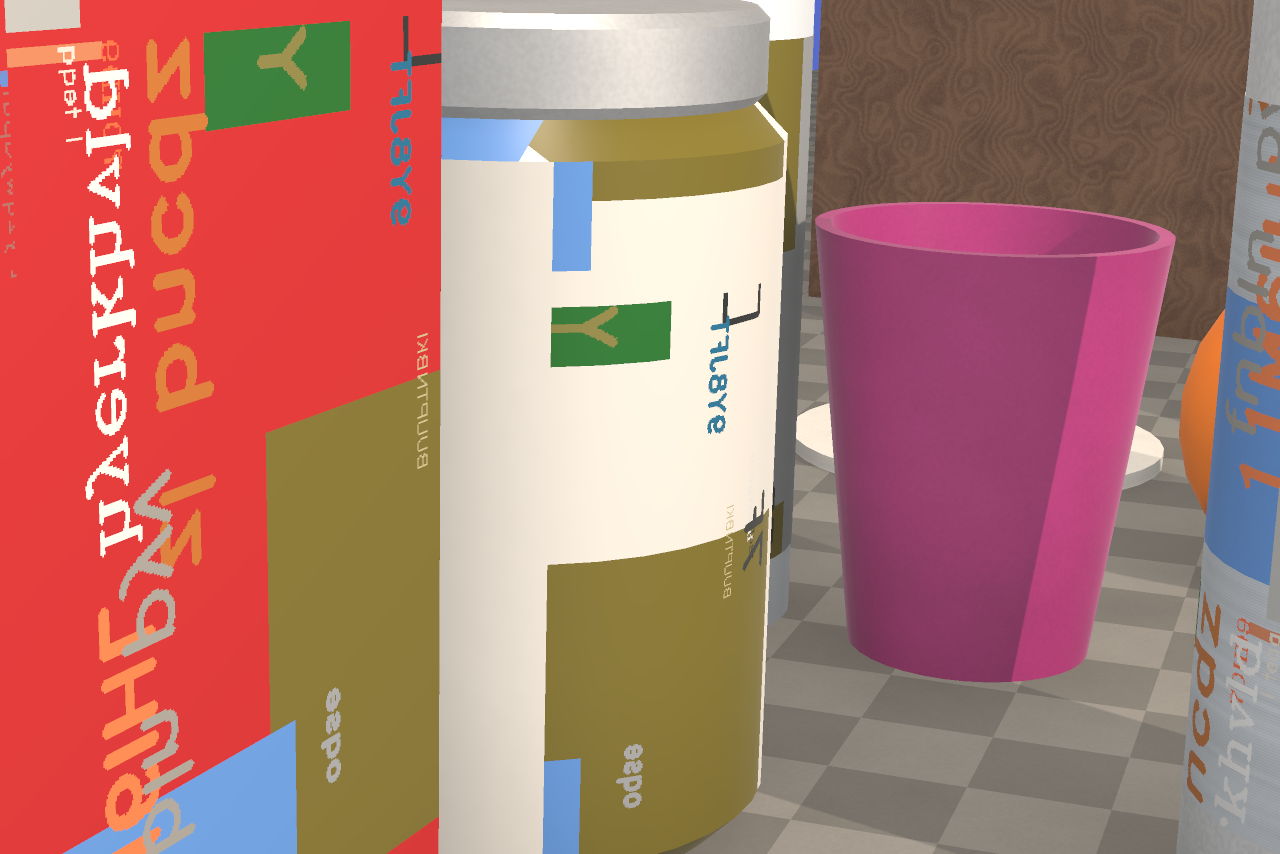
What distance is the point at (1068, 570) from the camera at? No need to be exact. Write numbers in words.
Forty-three centimetres.
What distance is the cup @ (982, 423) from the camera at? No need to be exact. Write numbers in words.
Forty-one centimetres.
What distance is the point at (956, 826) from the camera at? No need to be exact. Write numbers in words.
Thirty-seven centimetres.
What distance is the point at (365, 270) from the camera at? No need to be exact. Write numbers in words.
Twenty-six centimetres.
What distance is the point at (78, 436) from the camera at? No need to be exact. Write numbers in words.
Twenty-two centimetres.
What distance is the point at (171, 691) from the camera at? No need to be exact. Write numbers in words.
Twenty-four centimetres.
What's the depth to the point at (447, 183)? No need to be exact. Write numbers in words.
Thirty-one centimetres.
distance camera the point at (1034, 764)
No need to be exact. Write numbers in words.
Thirty-nine centimetres.
